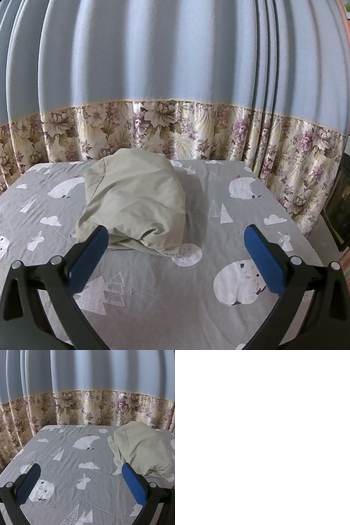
1. Which object, the pale beige garment at <143, 449> or the floral hem at <80, 411>, has more distance to the camera?
The floral hem.
2. How far is the grey animal-print bed sheet at <73, 488> from me, looking through this camera, in cm?
Around 28.8 centimetres.
3. If I'm looking through this camera, how far away is the spot at pixel <5, 471>, in cm?
Around 30.9 centimetres.
